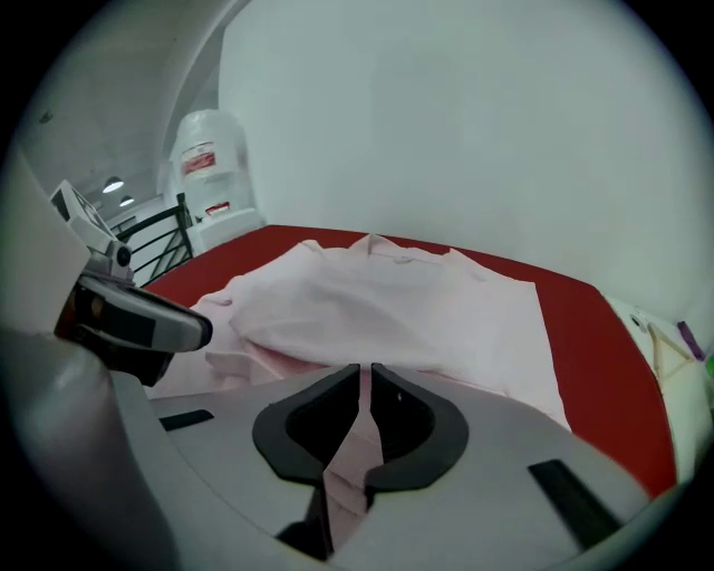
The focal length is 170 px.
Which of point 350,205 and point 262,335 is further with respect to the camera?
point 350,205

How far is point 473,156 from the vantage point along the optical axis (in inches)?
10.85

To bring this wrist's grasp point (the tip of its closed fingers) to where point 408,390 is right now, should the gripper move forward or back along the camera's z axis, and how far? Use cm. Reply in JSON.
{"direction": "back", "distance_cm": 3.7}

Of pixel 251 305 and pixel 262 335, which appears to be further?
pixel 251 305

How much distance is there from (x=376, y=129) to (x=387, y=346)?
0.48 metres

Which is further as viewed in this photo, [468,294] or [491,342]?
[468,294]

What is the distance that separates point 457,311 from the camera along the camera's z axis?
19.1 cm

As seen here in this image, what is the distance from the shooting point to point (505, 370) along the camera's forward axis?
11.2cm

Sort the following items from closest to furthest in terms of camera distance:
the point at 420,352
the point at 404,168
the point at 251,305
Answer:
the point at 420,352 → the point at 251,305 → the point at 404,168

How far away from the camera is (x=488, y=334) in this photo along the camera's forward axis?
155 mm

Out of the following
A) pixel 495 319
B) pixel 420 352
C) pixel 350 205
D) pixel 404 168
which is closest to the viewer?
pixel 420 352

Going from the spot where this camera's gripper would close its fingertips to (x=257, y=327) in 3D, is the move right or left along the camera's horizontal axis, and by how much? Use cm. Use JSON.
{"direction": "left", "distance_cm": 11.3}

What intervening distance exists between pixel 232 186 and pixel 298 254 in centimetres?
57.8

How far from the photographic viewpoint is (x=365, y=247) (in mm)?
344

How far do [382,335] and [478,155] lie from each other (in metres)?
0.41

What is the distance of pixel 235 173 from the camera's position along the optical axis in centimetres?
53.1

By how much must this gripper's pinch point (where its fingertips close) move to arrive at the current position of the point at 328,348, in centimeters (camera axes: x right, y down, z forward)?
(-2.6, 0.8, 4.4)

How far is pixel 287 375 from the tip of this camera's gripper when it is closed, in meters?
0.07

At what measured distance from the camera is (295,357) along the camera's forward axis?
0.14m

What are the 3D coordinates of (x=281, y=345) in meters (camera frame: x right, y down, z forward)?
(-0.081, 0.061, 0.151)

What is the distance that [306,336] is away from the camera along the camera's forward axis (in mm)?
163

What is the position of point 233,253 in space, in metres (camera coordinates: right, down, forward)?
(-0.385, -0.087, 0.423)

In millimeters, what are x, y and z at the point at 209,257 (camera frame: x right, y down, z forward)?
(-496, -84, 426)

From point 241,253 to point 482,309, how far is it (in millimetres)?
561

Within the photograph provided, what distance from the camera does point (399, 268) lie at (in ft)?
0.99

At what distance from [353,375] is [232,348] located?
0.16 meters

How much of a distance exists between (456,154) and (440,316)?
357 millimetres
